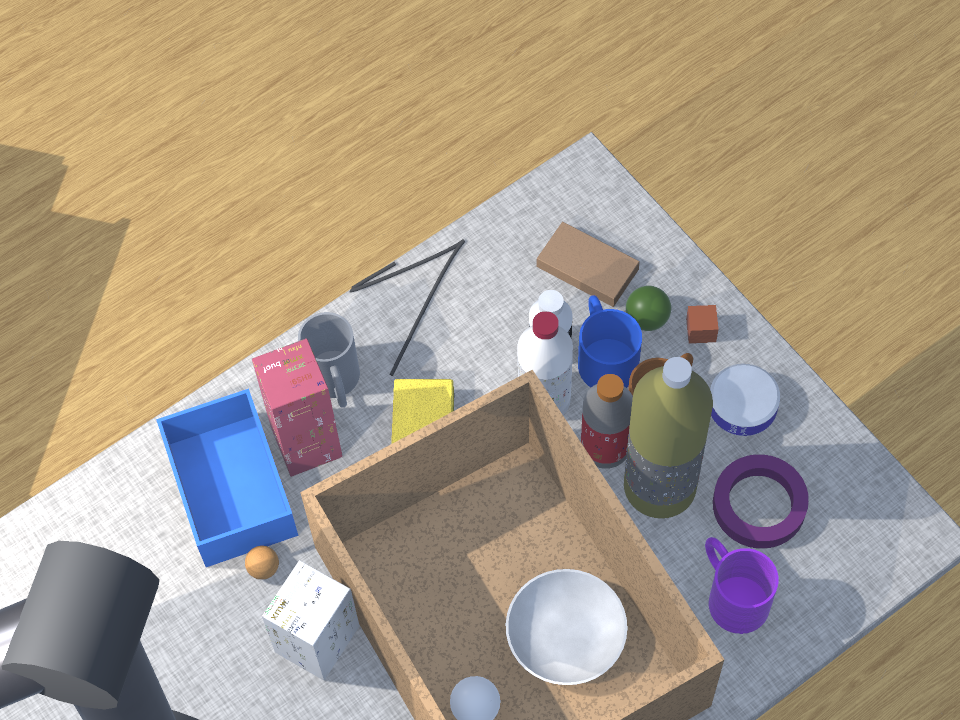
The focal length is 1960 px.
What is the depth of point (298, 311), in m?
3.365
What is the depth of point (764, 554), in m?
2.224
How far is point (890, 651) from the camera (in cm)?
306.9
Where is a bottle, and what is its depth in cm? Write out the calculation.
Location: (667, 439)
Edges: (629, 432), (705, 442)
Size in pixels = √((705 − 629)² + (442 − 432)²) = 77 px
True size ≈ 8.5 cm
Depth = focal length × true size ÷ size in pixels = 1960 × 8.5 ÷ 77 = 216.4 cm
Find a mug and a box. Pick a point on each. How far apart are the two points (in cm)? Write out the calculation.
Mug: pixel (333, 352), depth ≈ 244.8 cm
Box: pixel (587, 264), depth ≈ 247.4 cm
Gap in the image plane ≈ 33.7 cm
Depth gap = 247.4 − 244.8 = 2.6 cm
Distance = √(gap in the image plane² + depth gap²) = √(33.7² + 2.6²) = 33.8 cm
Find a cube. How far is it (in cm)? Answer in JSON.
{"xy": [702, 324], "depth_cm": 241.9}
